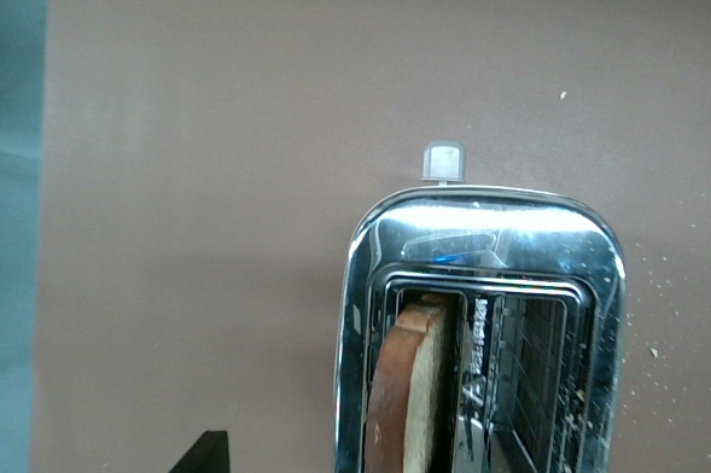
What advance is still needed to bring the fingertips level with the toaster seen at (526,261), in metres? The forward offset of the toaster seen at (526,261) from the gripper's fingertips along the gripper's axis is 0.081 m.
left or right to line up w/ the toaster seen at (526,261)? Relative to the gripper, the toaster seen at (526,261) is on the right.
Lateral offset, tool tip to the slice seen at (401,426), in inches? The arm's lateral step to align the jaws with the slice seen at (401,426) is 0.6 in to the right.
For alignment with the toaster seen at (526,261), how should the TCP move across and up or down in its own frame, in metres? The sideways and vertical offset from the gripper's axis to the toaster seen at (526,261) is 0.080 m to the right and 0.058 m up.
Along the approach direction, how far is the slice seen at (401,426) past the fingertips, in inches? Measured along the approach axis, the fingertips are short of the slice seen at (401,426) by 1.8 in.
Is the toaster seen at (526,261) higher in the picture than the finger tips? Yes.
